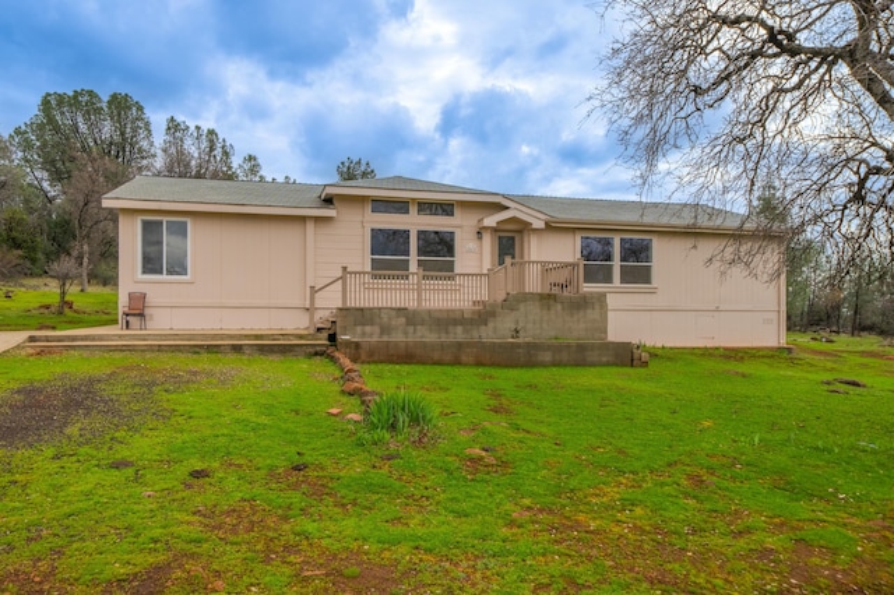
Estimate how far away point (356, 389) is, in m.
6.98
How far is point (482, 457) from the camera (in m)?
4.80
